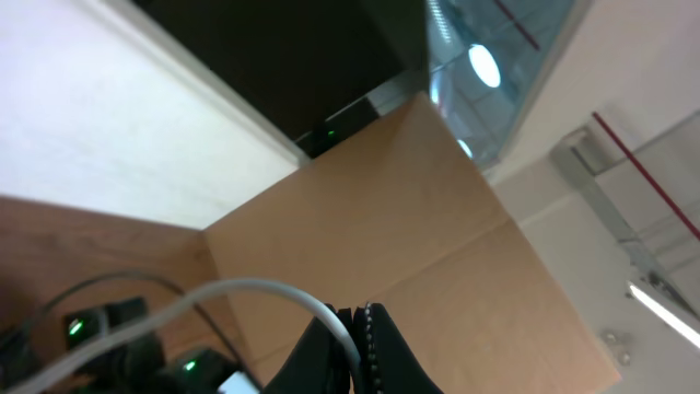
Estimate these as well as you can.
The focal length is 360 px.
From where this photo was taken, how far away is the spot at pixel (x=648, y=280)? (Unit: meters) Approximately 2.954 m.
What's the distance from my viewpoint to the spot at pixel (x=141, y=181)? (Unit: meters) Around 0.720 m.
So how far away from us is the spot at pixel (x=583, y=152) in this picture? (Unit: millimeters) I'd estimate 3007 mm.
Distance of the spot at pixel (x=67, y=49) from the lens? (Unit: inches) Somewhere near 16.9 in.
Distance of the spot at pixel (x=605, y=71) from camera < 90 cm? Nope.
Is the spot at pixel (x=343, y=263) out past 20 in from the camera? Yep.
